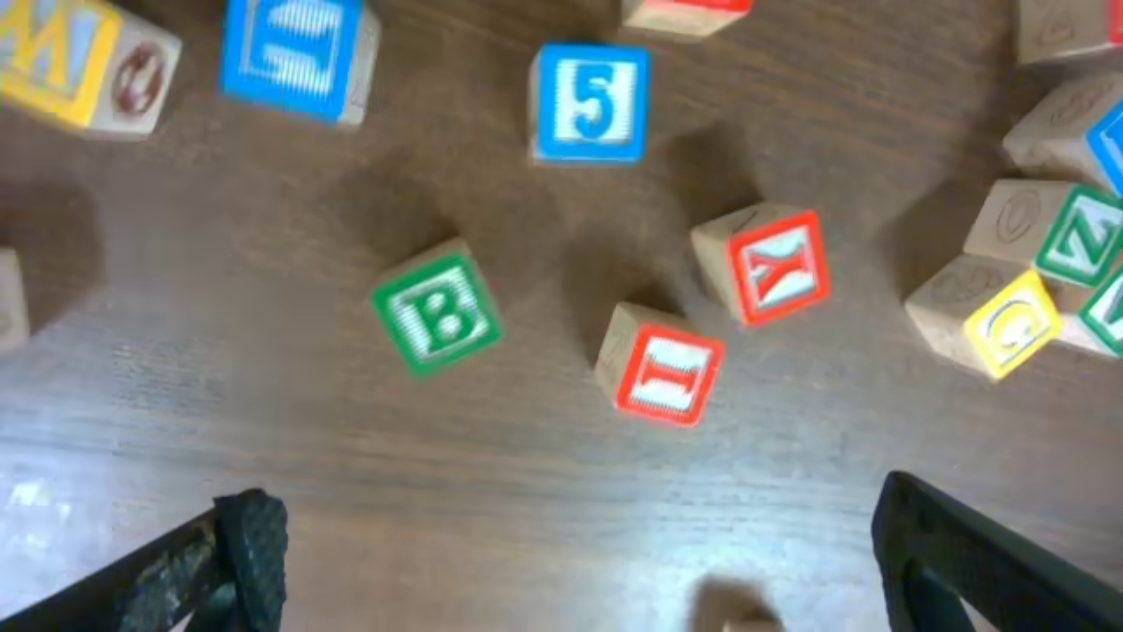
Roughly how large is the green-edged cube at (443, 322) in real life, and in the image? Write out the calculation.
True span ~ 3.2 cm
Opposite edges: (412, 261), (461, 358)
Apparent span = sqrt((461 - 412)**2 + (358 - 261)**2) = 109 px
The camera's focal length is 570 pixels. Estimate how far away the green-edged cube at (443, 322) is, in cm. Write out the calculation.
Distance = focal length * true span / apparent span = 570 * 3.2 / 109 = 16.7 cm
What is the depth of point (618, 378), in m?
0.18
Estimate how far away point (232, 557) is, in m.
0.08
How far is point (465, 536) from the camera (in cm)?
22.2
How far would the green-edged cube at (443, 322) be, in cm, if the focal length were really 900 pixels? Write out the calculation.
Distance = focal length * true span / apparent span = 900 * 3.2 / 109 = 26.4 cm
